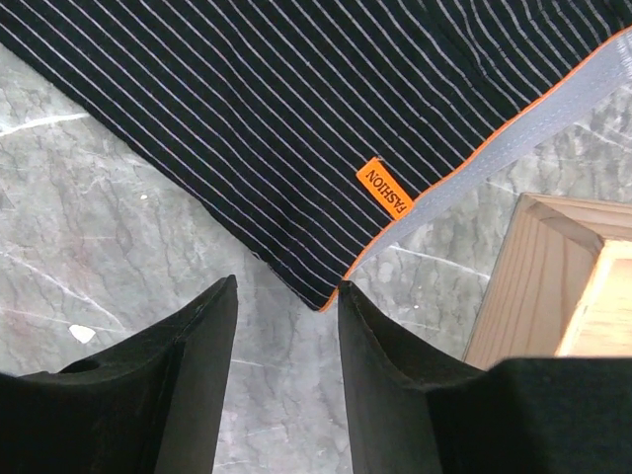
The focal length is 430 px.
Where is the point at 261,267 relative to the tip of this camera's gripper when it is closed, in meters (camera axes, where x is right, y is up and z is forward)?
(-0.012, 0.005, 0.032)

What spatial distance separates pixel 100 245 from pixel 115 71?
2.62 inches

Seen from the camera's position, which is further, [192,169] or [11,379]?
[192,169]

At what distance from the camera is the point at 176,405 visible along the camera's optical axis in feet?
0.251

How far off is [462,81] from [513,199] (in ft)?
0.202

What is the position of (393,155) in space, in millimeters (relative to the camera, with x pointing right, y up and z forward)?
(29, 31, 163)

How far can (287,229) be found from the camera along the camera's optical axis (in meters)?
0.169

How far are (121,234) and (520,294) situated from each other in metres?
0.165

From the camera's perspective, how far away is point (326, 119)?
0.506 feet

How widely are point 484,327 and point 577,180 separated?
0.078 meters

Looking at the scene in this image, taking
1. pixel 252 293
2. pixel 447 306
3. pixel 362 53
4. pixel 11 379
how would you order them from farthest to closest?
pixel 447 306 > pixel 252 293 > pixel 362 53 > pixel 11 379

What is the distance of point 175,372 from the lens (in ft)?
0.249

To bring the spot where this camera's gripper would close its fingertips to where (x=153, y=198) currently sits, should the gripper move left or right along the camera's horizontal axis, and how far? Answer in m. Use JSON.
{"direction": "left", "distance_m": 0.051}

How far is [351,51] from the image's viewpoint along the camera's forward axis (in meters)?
0.147

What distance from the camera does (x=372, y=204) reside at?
169 mm

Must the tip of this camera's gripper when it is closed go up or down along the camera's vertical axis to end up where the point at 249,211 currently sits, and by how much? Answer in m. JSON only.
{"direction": "up", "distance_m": 0.028}

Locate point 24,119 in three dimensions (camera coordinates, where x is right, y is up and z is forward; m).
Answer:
(-0.100, 0.040, 0.142)

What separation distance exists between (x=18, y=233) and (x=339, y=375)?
0.501 feet

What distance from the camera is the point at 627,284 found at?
213 millimetres

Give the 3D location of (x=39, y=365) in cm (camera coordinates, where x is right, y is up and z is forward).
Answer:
(-12.1, -5.7, 18.2)

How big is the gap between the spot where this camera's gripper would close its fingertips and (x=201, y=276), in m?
0.047

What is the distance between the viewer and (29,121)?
14.3cm

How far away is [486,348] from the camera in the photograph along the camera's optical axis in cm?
20.4

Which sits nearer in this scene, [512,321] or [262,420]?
[512,321]

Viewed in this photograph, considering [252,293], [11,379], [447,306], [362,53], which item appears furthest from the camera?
[447,306]

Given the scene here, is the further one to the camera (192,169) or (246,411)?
(246,411)

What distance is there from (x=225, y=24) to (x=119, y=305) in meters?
0.118
